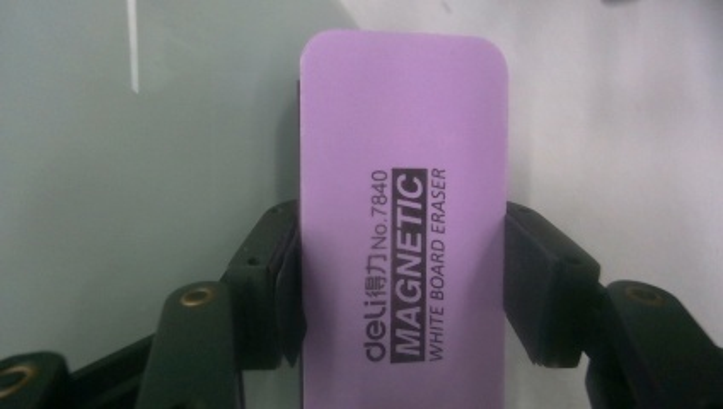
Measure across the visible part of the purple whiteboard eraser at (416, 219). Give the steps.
Physical size ≈ 4.4 cm
Opposite edges: (300, 219), (502, 219)
Size in the image = 502 - 300 = 202 px
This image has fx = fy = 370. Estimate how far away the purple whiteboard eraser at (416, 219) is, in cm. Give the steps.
Depth = focal length * physical size / size in the image = 370 * 4.4 / 202 = 8.1 cm
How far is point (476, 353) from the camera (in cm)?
7.9
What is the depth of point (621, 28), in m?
0.177
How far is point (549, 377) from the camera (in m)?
0.127
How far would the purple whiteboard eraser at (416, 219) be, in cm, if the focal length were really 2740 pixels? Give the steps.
Depth = focal length * physical size / size in the image = 2740 * 4.4 / 202 = 59.7 cm
